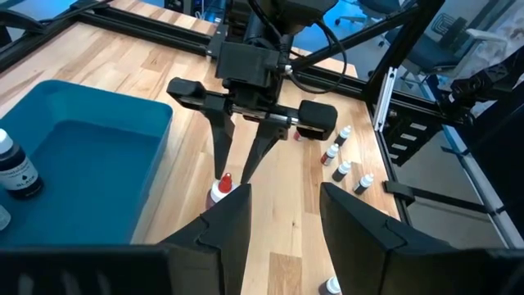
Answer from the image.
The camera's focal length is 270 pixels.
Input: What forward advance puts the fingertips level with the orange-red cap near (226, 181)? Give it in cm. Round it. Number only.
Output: 17
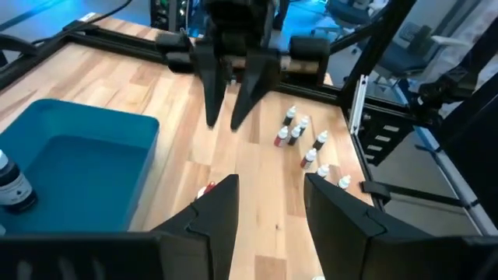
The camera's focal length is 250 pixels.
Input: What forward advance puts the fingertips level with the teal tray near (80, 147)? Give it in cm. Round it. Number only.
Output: 29
